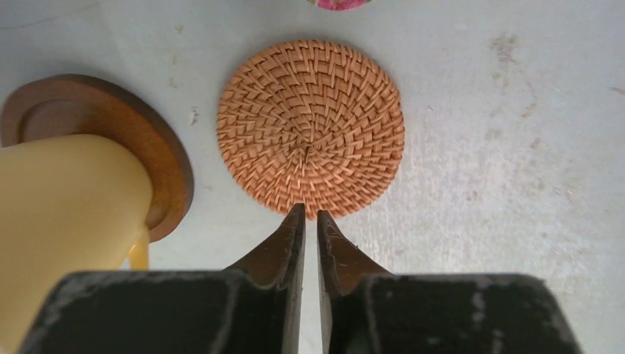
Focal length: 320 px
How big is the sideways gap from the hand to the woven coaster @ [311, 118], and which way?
0.001 m right.
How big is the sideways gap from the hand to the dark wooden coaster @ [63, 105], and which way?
0.130 m left.
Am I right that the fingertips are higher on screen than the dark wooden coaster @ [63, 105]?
No.
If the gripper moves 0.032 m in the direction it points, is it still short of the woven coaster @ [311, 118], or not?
Yes.
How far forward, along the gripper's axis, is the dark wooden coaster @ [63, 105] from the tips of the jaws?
0.054 m.
